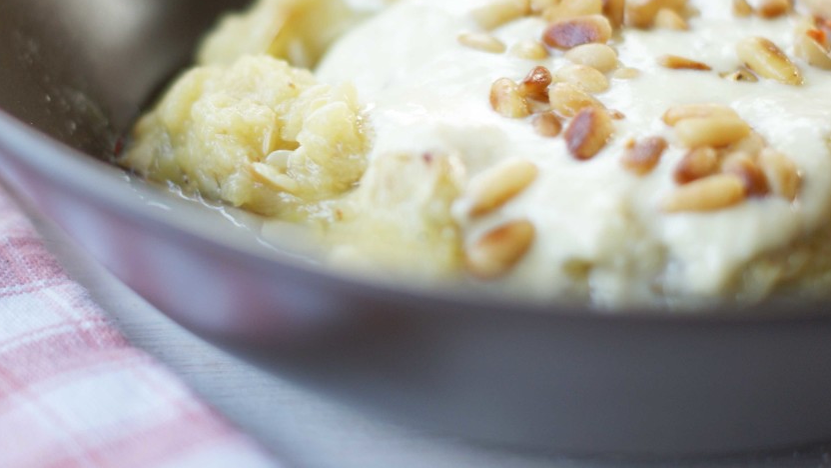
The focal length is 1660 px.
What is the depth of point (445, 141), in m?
0.259
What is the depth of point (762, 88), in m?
0.275
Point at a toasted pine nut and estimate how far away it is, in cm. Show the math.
Location: (706, 194)
Endpoints: (662, 206), (745, 186)
Apparent size = √((745 - 662)² + (206 - 186)²) = 85 px
Actual size ≈ 1.2 cm
Distance = focal length × actual size / apparent size = 1660 × 1.2 / 85 = 23.4 cm
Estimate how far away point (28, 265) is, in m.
0.276
